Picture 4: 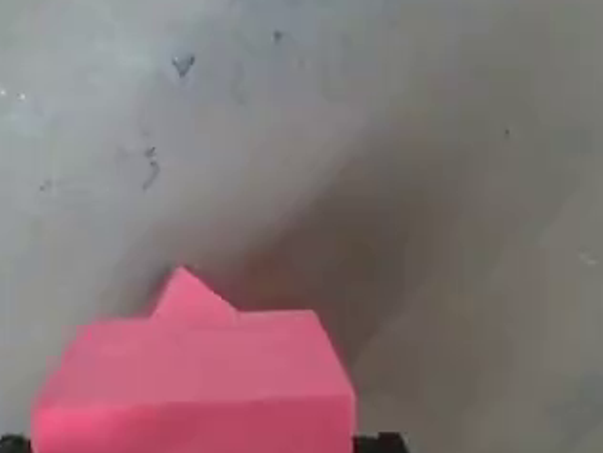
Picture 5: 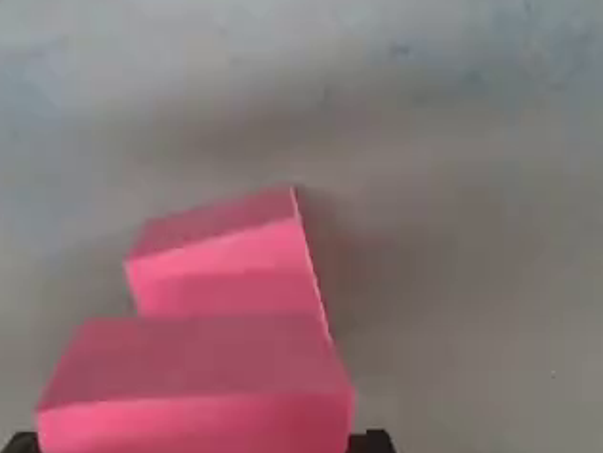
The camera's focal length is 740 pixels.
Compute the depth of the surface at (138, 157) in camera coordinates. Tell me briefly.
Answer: I'd estimate 29.7 centimeters.
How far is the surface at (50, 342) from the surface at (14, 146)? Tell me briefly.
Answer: Around 8.6 centimeters.
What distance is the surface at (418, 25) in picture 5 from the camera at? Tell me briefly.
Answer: Estimated at 29.3 centimeters.
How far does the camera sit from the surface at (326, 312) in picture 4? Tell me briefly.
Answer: It's roughly 26.3 centimeters from the lens.
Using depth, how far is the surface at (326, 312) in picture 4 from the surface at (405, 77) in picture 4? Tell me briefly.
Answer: Around 8.5 centimeters.
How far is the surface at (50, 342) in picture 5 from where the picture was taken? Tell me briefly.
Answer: The surface at (50, 342) in picture 5 sits about 31.3 centimeters away.
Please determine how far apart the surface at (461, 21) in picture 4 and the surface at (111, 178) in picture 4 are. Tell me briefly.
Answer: 12.9 centimeters or so.
